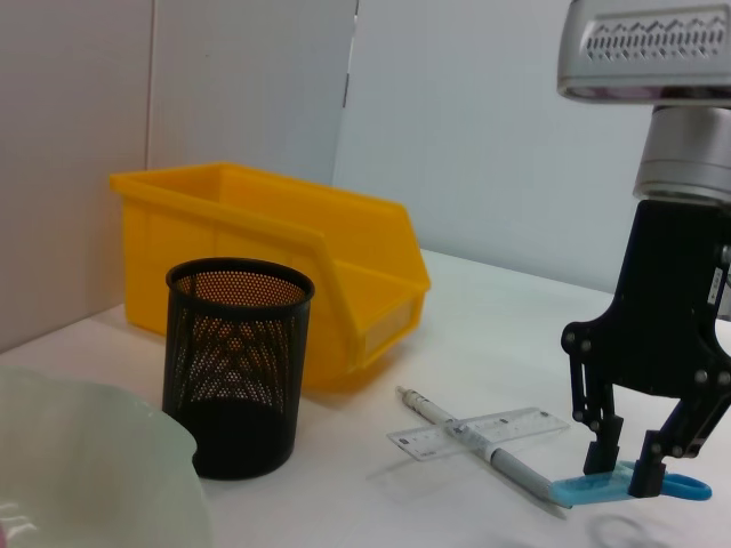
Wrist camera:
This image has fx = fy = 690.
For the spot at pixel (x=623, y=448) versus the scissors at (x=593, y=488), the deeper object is the spot at pixel (x=623, y=448).
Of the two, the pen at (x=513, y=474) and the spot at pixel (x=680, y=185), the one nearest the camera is the spot at pixel (x=680, y=185).
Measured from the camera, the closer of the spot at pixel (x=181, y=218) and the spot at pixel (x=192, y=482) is the spot at pixel (x=192, y=482).
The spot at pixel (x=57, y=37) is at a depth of 47 centimetres.
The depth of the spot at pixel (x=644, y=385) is 32 centimetres.
